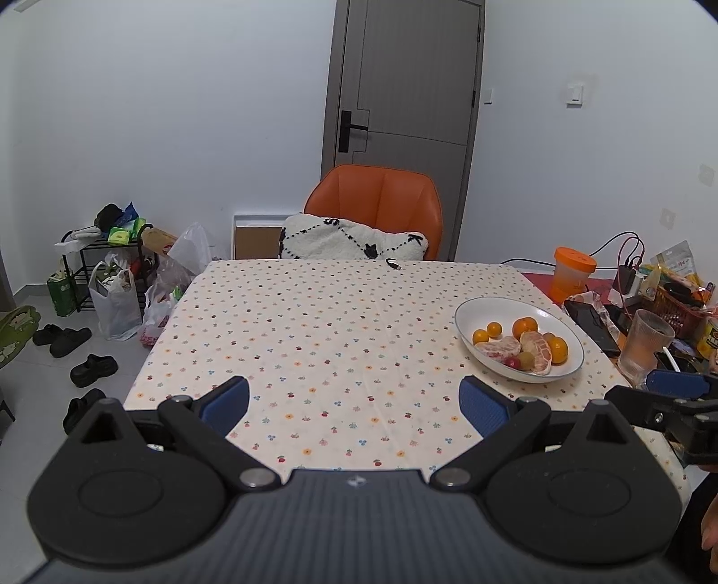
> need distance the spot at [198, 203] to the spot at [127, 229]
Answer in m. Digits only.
0.45
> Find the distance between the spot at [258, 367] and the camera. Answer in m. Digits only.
0.39
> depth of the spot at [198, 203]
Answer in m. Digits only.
1.71
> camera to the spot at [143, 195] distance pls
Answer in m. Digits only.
1.61
